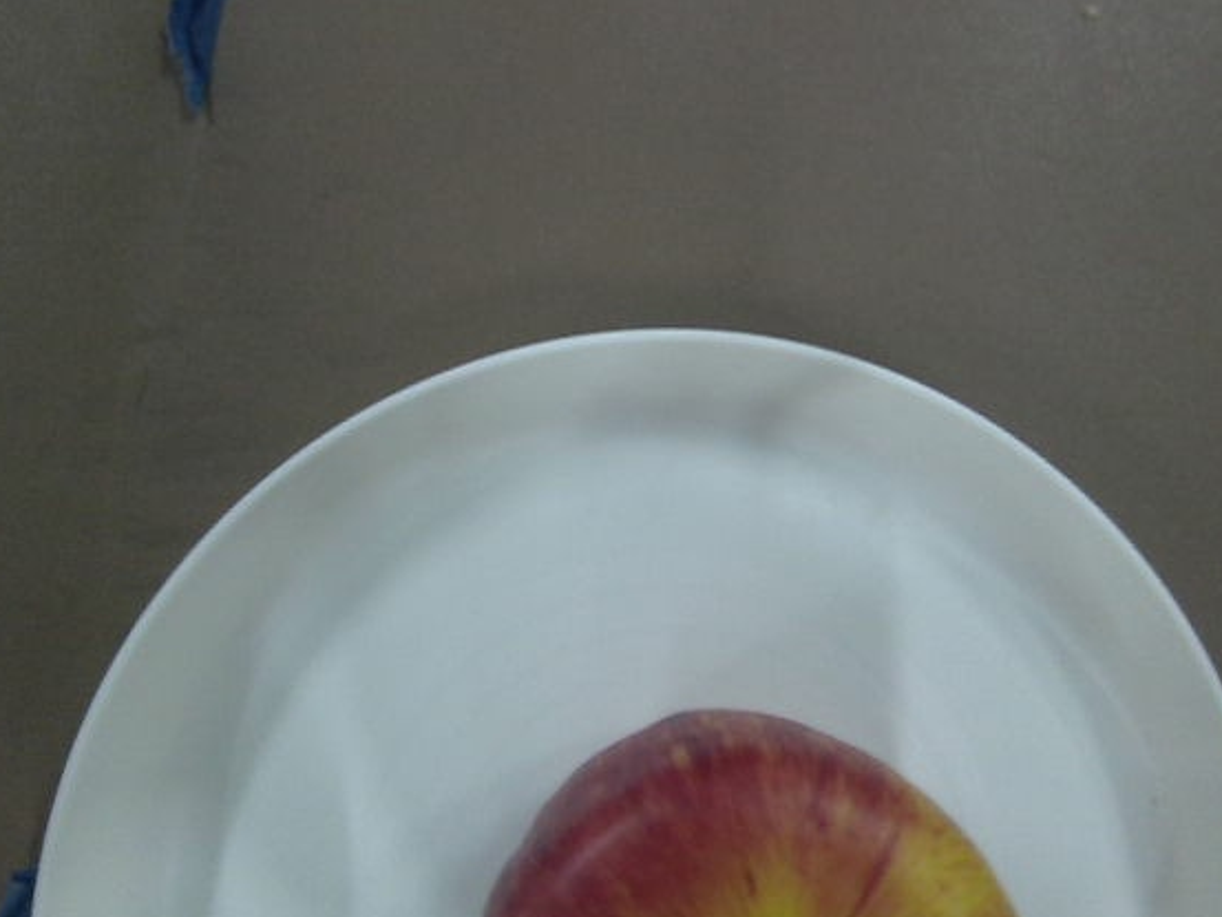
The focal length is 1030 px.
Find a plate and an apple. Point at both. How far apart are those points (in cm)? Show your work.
Plate: at (602, 549), depth ≈ 17.3 cm
Apple: at (752, 860), depth ≈ 13.3 cm
Gap across the image ≈ 4.2 cm
Depth gap = 17.3 - 13.3 = 4.0 cm
Distance = sqrt(gap across the image^2 + depth gap^2) = sqrt(4.2^2 + 4.0^2) = 5.8 cm
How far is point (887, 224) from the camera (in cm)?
18.7
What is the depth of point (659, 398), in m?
0.17
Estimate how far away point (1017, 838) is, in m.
0.17
